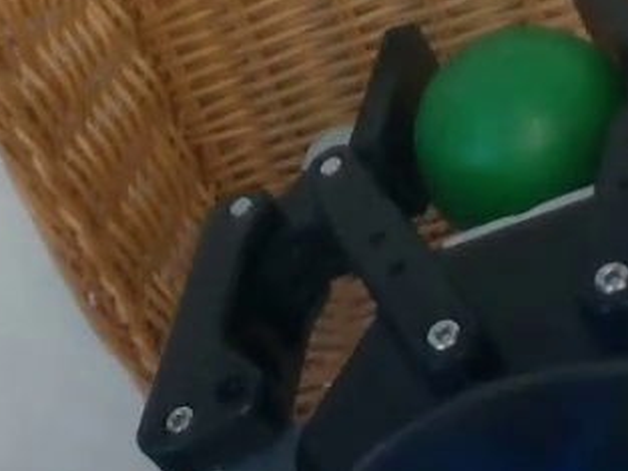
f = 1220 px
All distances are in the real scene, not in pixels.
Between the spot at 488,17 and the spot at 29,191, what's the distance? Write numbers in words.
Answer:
one hundred thirty-five millimetres
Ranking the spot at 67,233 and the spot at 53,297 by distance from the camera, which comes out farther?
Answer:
the spot at 53,297
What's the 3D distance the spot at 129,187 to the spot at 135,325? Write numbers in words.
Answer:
forty millimetres
